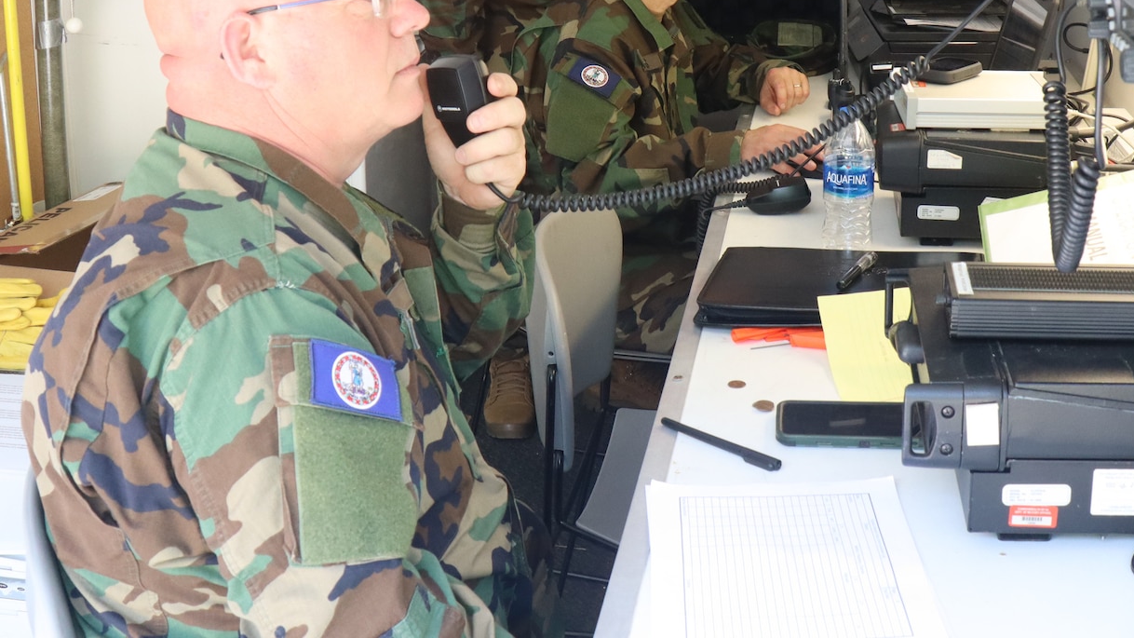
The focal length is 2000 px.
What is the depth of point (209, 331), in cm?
141.9
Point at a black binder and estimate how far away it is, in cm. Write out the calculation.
Location: (795, 284)
Edge pixels: (698, 302), (976, 253)
Size in the image = sqrt((976 - 698)^2 + (302 - 253)^2) = 282 px
Physical size ≈ 27.9 cm
Depth = focal length * physical size / size in the image = 2000 * 27.9 / 282 = 197.9 cm
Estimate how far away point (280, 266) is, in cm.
147.0
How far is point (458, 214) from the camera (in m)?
1.85
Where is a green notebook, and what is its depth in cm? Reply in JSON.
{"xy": [1133, 222], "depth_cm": 198.2}
